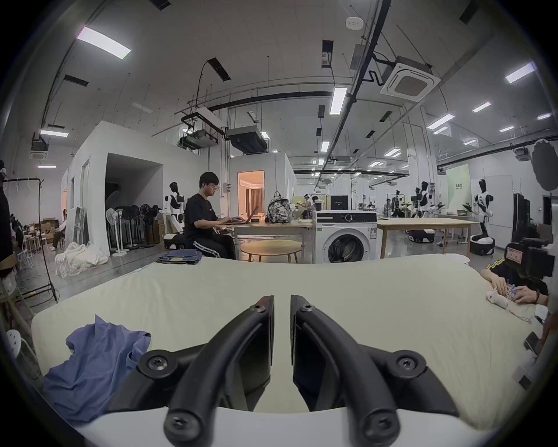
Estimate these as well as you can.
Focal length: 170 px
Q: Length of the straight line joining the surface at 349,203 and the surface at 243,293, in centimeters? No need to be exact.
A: 810
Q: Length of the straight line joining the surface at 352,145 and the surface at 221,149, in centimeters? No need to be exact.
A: 683
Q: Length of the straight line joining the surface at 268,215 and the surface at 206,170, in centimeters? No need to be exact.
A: 539
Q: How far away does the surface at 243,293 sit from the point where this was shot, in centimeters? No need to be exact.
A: 61
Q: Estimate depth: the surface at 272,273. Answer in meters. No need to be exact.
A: 0.83
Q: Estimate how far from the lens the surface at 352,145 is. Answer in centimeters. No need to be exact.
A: 794
